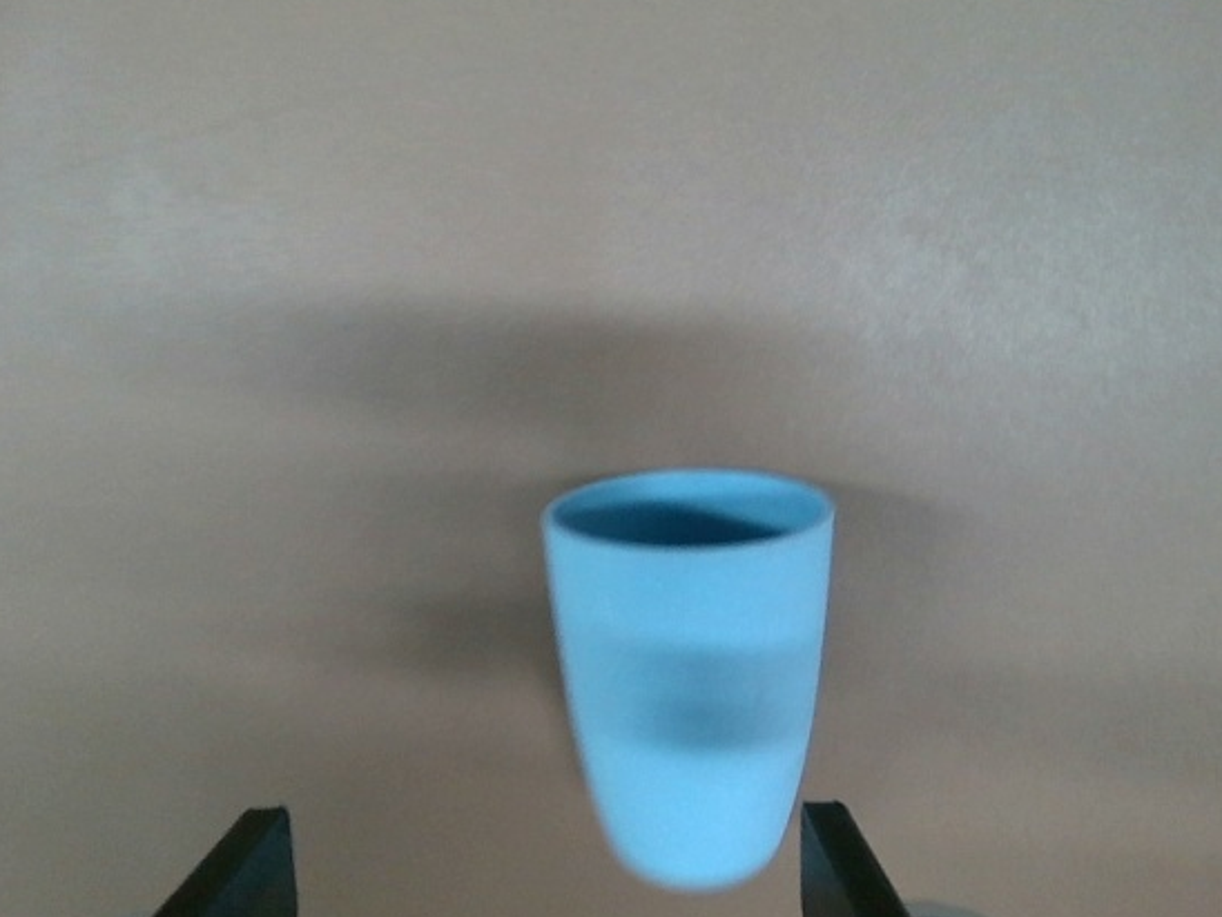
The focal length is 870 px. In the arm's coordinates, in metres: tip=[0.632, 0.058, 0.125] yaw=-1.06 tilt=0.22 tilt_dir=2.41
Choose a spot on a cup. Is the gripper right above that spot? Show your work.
Cup: at (692, 670)
Where the gripper would land: (610, 694)
Gap right in the picture ≈ 0.022 m
Gap up in the picture ≈ 0.010 m
Picture right, in the arm's axes = (cos(yaw), sin(yaw)) = (cos(-1.06), sin(-1.06)) = (0.489, -0.872)
Picture up, in the arm's axes = (-sin(yaw), cos(yaw)) = (0.872, 0.489)
Move = gap right · picture right + gap up · picture up = 0.022 · (0.489, -0.872) + 0.010 · (0.872, 0.489) = (0.019, -0.014) m
Target = tip + move = (0.632, 0.058) + (0.019, -0.014) = (0.651, 0.044) m
Length of the move = √(0.019² + (-0.014)²) = 0.024 m
Lined up (within 0.02 m)? 0.024 ≥ 0.02, so no
